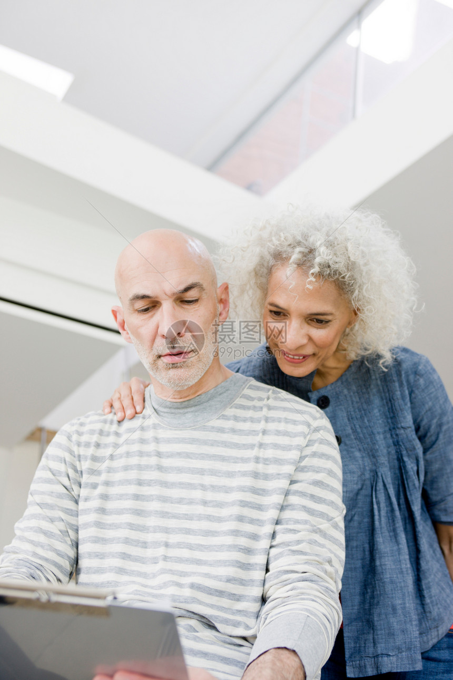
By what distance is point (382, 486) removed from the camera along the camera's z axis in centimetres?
124

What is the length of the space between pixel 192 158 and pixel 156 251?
2.92 m

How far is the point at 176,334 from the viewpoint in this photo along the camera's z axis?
43.3 inches

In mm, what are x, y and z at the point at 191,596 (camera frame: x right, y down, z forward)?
(-53, 391, 878)

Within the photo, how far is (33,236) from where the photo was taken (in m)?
1.99

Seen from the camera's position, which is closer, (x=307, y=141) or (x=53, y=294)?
(x=53, y=294)

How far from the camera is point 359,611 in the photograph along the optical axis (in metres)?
1.20

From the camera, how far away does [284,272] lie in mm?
1304

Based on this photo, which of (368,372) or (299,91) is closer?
(368,372)

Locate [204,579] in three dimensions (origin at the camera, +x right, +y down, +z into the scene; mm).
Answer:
(-35, 369, 892)

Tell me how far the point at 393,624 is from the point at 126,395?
0.71 metres

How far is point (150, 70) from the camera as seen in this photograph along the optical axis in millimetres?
3227

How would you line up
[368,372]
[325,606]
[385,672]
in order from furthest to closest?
[368,372] > [385,672] > [325,606]

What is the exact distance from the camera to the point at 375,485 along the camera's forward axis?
1.24 m

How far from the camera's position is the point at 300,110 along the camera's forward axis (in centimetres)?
327

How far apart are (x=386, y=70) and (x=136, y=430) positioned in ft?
6.80

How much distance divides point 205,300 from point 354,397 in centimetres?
46

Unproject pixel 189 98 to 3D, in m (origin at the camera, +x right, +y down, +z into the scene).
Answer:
(-0.22, -1.45, 3.47)

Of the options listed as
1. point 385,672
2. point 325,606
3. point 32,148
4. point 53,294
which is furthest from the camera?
point 53,294

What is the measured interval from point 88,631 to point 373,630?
2.64 feet

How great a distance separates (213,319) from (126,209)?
876 mm

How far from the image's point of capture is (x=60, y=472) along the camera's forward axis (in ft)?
3.45

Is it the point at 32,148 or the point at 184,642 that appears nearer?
the point at 184,642
